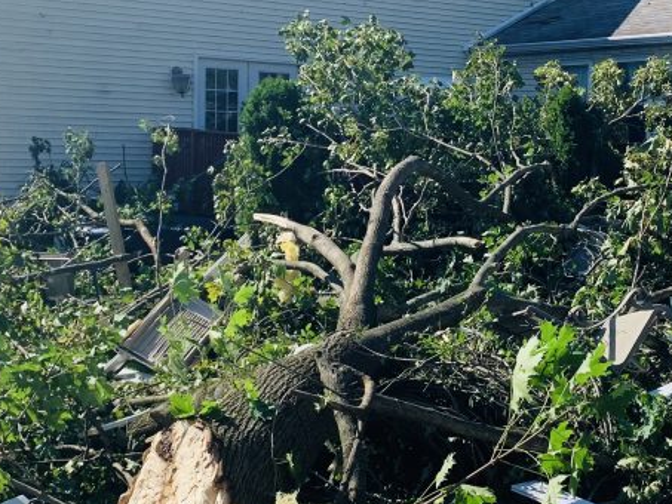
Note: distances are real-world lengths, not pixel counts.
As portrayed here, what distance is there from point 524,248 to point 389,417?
2322mm

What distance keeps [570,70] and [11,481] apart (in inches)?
568

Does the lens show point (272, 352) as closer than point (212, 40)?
Yes

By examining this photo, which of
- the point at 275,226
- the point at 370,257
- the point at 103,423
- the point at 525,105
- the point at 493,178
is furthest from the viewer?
the point at 525,105

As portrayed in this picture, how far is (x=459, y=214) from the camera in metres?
8.96

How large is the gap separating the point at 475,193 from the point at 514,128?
856 millimetres

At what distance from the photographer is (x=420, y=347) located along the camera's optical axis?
16.8ft

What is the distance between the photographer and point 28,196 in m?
10.6

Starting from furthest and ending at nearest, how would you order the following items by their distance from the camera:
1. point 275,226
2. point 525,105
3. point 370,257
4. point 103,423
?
point 525,105
point 275,226
point 370,257
point 103,423

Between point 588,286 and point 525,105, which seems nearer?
point 588,286

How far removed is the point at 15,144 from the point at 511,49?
7492 millimetres

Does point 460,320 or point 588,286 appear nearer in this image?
point 460,320

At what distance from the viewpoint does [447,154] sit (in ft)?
32.7

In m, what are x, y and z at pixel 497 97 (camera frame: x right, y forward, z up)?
(1.53, 10.40, 1.47)

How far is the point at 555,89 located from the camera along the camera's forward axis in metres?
12.4

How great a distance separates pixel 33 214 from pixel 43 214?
434 millimetres

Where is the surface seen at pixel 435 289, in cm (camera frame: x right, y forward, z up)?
(58, 645, -22)

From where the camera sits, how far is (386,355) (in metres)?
4.88

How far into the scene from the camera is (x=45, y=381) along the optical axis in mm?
3912

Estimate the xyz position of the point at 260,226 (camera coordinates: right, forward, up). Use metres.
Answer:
(-0.52, 7.93, 0.18)

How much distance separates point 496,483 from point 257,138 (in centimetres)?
704

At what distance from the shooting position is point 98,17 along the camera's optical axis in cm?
1515

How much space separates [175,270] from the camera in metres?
5.41
